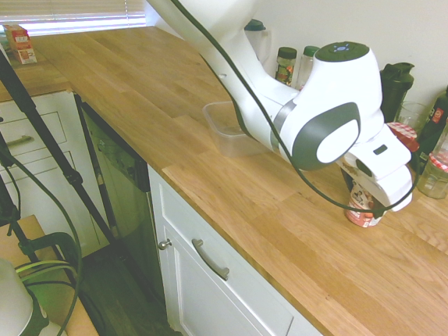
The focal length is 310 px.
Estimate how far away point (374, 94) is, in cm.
39.9
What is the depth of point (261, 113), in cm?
42.9
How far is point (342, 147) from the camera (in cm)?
40.0
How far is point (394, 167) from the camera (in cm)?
43.2
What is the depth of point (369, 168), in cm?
44.0
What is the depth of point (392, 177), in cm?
44.6
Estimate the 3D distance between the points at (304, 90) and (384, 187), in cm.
18.6
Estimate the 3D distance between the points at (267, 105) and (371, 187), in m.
0.227
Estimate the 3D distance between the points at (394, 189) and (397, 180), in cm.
1.4
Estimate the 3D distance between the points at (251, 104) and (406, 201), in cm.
27.5
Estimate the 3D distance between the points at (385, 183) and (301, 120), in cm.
17.1
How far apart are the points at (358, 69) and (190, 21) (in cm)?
21.4
